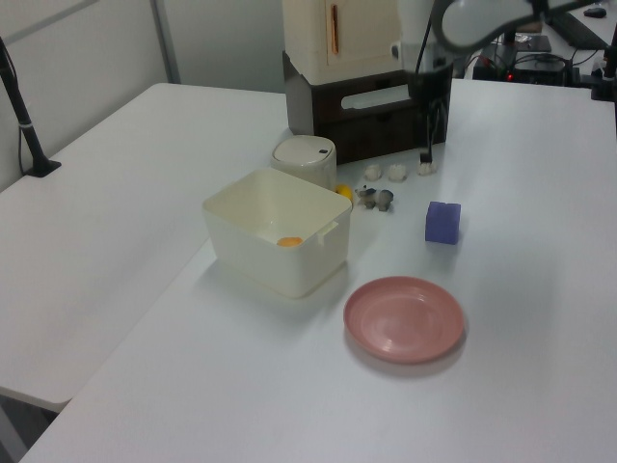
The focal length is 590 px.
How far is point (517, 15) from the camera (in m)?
0.822
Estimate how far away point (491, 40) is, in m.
0.852
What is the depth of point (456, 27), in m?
0.845
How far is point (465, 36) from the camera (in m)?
0.848
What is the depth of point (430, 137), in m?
1.052
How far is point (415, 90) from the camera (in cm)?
103.0
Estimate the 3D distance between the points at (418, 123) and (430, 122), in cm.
3.9
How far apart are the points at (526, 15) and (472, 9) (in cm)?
7.4
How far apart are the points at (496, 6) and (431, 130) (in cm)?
27.1
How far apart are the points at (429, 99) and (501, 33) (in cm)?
20.1
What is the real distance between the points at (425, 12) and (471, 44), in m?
0.122
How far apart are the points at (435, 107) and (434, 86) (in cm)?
5.2
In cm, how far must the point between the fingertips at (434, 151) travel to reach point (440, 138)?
4.4
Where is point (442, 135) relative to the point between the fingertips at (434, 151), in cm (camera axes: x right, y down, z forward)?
2.1, -3.5, 2.2
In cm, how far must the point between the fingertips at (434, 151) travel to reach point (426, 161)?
5.7
